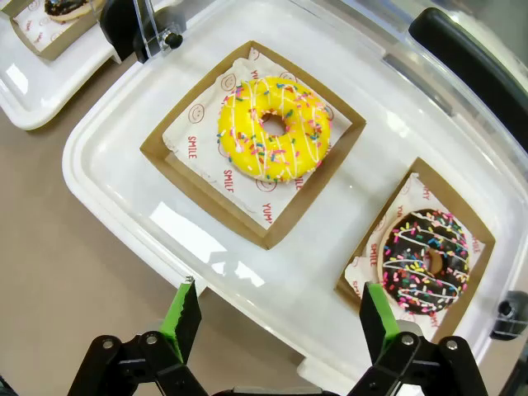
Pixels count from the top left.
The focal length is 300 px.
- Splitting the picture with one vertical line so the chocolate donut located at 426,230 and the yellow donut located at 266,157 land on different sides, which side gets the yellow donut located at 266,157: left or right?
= left
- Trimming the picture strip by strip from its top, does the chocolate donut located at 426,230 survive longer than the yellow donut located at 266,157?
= yes
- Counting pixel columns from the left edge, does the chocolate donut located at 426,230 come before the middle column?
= no
